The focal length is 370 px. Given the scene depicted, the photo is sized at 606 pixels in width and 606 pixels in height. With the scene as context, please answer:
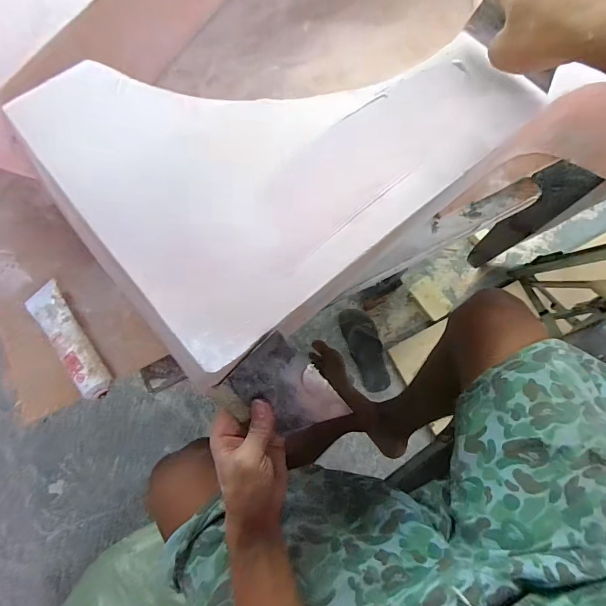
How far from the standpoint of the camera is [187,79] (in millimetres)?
542

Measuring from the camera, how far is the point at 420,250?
0.526 metres

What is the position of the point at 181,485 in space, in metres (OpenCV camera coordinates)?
(-0.163, 0.245, 0.495)

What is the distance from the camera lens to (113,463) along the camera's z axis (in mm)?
1139

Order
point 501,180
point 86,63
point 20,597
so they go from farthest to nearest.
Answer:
point 20,597, point 501,180, point 86,63

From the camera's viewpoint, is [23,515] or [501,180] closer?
[501,180]

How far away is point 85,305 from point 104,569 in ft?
2.797

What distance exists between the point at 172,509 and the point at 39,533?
94.1 centimetres

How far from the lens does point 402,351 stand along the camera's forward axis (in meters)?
1.202

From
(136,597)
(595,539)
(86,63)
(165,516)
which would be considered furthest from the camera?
(136,597)

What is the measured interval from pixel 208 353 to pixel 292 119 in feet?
0.833

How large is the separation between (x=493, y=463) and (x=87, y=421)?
44.81 inches

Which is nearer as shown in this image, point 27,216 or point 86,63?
point 86,63

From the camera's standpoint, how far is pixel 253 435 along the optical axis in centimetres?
34.7

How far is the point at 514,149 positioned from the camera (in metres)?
0.530

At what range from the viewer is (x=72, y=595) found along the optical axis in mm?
988

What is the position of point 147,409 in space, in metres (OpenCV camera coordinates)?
(-0.489, 0.336, 1.159)

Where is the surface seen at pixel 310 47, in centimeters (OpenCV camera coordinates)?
(1.2, -39.4, 57.2)

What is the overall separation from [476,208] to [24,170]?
1.965ft

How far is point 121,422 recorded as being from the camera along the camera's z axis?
45.10 inches

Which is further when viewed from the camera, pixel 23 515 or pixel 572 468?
pixel 23 515

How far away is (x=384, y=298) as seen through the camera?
110.3 centimetres

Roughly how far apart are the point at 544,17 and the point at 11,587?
165.0cm
